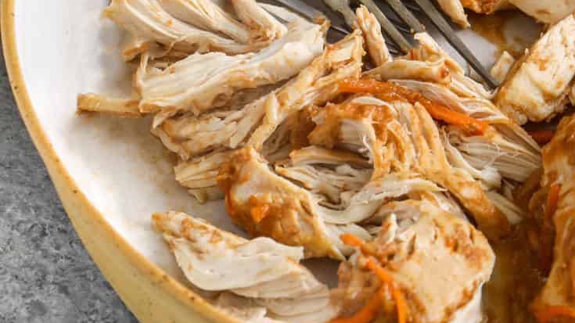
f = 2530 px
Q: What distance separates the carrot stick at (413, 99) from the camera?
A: 652 mm
